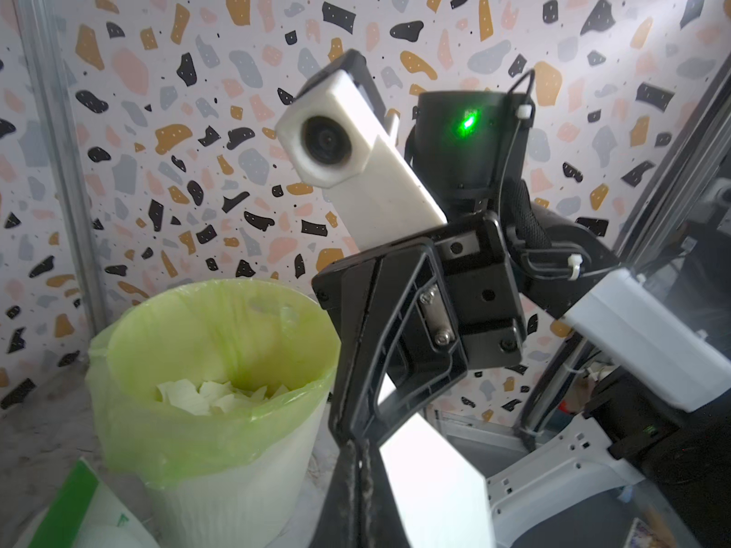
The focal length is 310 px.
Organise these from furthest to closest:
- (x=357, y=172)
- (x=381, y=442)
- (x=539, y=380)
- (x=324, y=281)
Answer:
(x=539, y=380) → (x=324, y=281) → (x=357, y=172) → (x=381, y=442)

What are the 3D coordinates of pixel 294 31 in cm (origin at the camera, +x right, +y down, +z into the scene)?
(-11.2, -35.9, 49.8)

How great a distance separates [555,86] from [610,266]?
0.415 metres

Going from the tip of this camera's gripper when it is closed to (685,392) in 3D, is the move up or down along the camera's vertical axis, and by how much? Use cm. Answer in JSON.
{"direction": "down", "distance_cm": 3.7}

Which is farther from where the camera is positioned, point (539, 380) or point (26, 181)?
point (539, 380)

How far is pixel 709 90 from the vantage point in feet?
1.570

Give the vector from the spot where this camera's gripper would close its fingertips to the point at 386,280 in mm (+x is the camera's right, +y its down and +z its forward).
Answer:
(9, -51, 38)

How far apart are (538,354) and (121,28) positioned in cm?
94.6

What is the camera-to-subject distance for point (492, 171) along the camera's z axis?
0.197 m

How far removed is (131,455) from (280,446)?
133 millimetres

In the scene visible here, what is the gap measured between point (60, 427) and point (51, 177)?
411 millimetres

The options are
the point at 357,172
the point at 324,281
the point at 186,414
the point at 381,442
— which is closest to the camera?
the point at 381,442

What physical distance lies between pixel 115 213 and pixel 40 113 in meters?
0.171

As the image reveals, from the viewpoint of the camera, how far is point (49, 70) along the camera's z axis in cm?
49.7

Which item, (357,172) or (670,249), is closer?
(357,172)

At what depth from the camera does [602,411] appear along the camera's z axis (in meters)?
0.333

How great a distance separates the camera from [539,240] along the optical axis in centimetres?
21.4

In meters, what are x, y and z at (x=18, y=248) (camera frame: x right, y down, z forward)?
(-0.581, -0.041, 0.512)

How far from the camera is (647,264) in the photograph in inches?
21.16

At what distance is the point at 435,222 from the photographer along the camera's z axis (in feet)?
0.488

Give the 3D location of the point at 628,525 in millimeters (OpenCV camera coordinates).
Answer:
(526, 469, 597)

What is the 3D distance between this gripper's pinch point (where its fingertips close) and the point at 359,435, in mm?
6

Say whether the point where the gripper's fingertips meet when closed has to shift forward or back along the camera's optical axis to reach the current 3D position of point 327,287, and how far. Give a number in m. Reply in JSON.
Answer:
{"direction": "forward", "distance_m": 0.074}

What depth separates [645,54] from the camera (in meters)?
0.475

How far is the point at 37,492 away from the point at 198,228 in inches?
17.57

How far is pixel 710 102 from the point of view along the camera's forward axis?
0.482 meters

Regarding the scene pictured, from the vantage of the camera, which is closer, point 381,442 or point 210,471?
point 381,442
